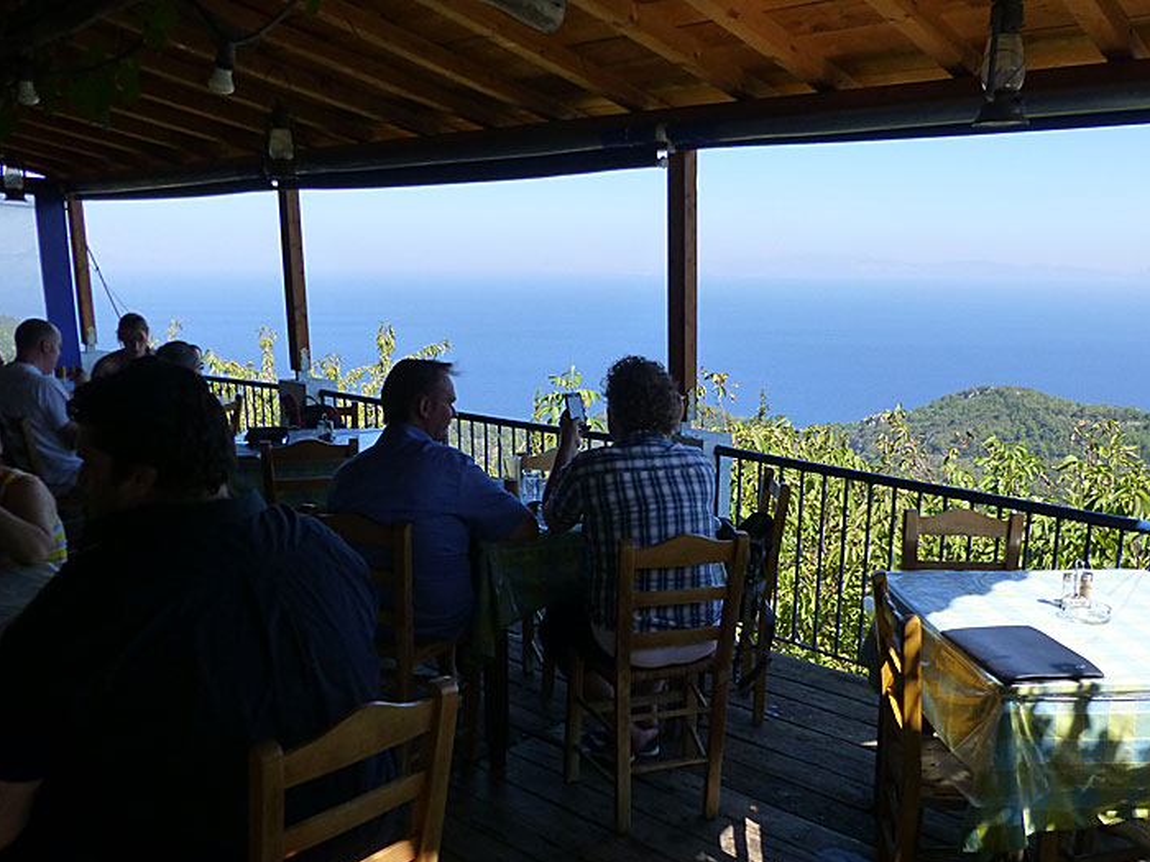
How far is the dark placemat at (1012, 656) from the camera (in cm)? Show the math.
Opposite edges: (941, 633), (1102, 676)
True size ≈ 38.9 cm
Size in the image = √((1102 − 941)² + (676 − 633)²) = 167 px
Focal length ≈ 930 px
Distance from the camera = focal length × true size / size in the image = 930 × 38.9 / 167 = 216.6 cm
